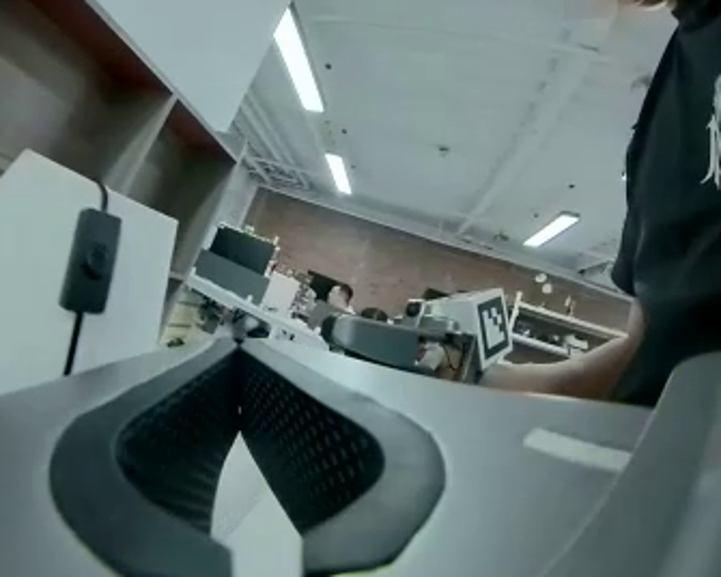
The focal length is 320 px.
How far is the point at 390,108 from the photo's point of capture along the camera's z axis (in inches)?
112.05

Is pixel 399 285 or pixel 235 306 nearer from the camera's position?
pixel 235 306

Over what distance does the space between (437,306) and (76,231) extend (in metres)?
0.333

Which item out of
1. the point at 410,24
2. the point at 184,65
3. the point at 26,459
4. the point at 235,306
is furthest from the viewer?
the point at 235,306

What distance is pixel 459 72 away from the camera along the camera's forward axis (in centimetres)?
216.3

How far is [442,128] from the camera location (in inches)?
116.27

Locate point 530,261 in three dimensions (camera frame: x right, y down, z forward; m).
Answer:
(2.612, -0.296, 5.196)

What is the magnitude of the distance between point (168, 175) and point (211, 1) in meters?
0.418

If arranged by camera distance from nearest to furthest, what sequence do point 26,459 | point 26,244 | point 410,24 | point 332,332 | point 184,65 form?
point 26,459 < point 26,244 < point 332,332 < point 184,65 < point 410,24

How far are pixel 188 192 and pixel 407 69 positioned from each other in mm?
2363

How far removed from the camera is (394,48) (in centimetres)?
204.8

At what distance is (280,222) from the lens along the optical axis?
503.2cm

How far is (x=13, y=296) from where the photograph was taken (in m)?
0.115

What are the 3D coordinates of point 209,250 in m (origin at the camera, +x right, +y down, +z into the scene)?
(-1.389, -0.307, 2.844)

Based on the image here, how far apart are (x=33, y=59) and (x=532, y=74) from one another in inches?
106.79

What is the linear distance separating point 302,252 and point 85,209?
5.090m

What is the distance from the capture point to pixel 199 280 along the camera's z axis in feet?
8.691

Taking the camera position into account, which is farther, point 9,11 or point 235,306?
point 235,306

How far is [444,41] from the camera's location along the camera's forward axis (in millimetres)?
1902

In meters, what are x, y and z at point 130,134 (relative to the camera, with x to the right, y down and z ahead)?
(-0.334, -0.218, 0.359)

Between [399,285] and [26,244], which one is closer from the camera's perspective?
[26,244]

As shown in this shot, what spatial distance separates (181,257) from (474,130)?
2995 millimetres

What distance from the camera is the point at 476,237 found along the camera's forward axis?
17.187 ft
